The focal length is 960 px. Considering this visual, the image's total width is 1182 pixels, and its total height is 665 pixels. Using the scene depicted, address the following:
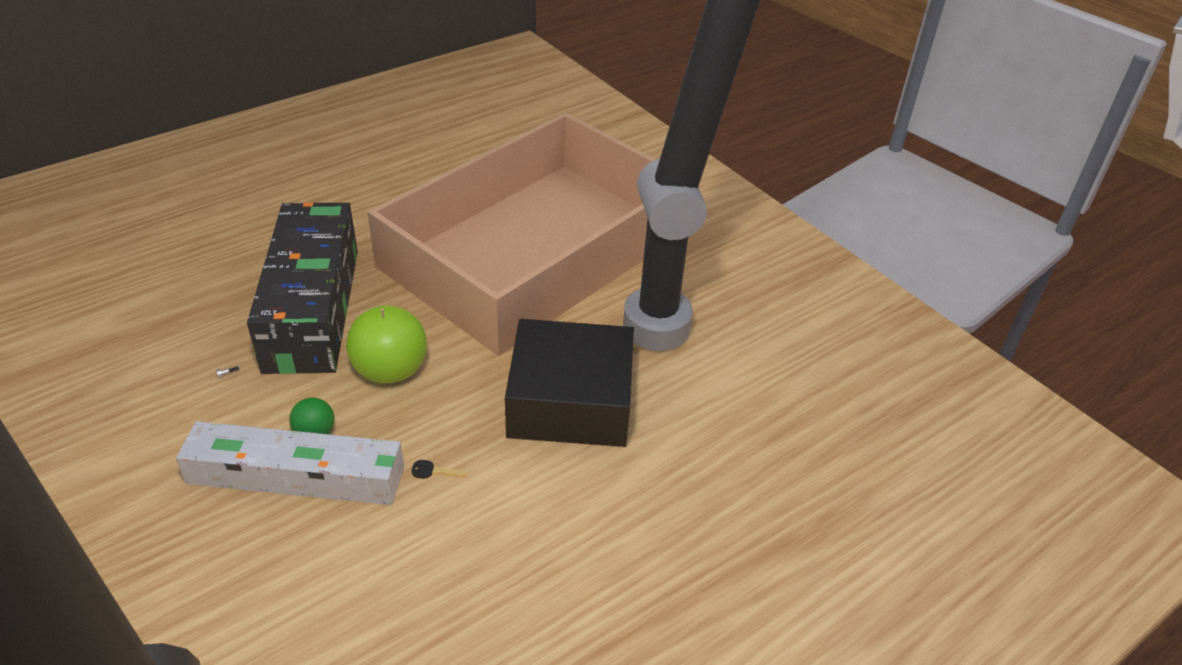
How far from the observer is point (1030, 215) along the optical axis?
1.881 m

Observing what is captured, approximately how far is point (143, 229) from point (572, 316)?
50.9cm

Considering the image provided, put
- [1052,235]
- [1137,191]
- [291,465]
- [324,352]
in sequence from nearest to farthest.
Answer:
1. [291,465]
2. [324,352]
3. [1052,235]
4. [1137,191]

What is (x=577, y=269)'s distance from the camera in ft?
3.282

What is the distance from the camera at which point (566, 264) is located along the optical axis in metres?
0.981

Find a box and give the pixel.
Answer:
(291, 462)

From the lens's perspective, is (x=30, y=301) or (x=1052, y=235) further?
(x=1052, y=235)

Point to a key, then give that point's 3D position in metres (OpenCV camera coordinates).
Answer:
[430, 470], at (-0.143, 0.123, 0.857)

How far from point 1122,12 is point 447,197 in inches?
98.80

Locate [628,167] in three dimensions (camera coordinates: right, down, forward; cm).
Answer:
(4.5, -19.6, 114.2)

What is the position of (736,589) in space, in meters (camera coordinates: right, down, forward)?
(0.118, 0.209, 0.783)

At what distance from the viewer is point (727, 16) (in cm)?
76.1

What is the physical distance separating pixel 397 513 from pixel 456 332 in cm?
23.2

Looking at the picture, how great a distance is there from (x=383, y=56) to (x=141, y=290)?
1.748 feet

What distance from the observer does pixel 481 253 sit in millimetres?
1088

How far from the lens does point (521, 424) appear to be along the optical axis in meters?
0.877

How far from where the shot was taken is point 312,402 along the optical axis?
86.3 cm

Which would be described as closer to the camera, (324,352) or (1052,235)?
(324,352)

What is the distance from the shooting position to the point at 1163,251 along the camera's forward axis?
2586 millimetres
